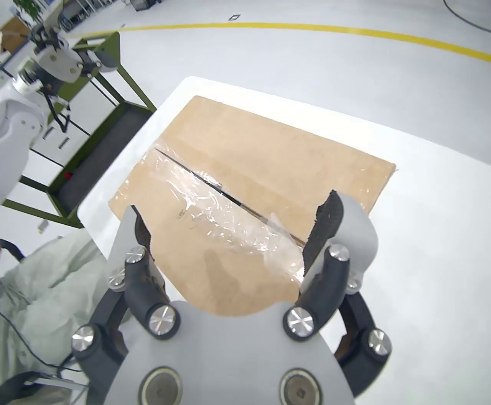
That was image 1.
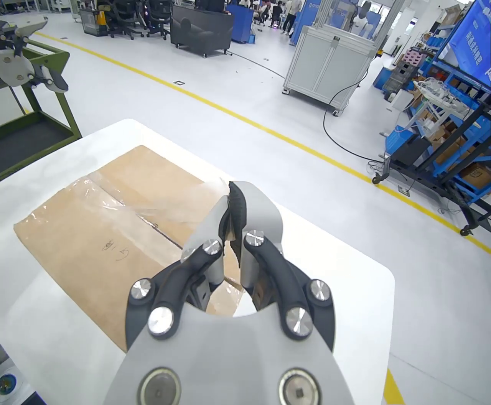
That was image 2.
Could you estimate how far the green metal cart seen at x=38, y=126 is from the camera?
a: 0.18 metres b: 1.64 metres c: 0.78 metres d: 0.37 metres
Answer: c
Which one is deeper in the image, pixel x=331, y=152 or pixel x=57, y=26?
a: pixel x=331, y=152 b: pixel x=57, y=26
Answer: b
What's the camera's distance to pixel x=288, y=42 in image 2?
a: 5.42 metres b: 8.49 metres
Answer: a
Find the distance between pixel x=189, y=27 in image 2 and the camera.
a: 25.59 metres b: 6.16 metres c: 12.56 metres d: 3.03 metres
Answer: d
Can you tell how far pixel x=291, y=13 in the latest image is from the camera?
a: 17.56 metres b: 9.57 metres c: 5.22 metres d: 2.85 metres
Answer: c
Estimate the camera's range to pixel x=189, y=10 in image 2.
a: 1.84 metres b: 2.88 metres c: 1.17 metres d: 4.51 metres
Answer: b
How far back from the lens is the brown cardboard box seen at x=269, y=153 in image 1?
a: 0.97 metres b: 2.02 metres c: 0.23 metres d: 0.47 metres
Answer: c
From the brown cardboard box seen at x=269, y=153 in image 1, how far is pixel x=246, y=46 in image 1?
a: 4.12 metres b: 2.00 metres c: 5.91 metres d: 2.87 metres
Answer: b
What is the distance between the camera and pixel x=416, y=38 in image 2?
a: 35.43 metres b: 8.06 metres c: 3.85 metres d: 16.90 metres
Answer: c
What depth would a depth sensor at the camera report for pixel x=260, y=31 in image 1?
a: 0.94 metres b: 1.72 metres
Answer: b
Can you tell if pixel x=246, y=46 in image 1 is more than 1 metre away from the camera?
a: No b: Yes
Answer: b
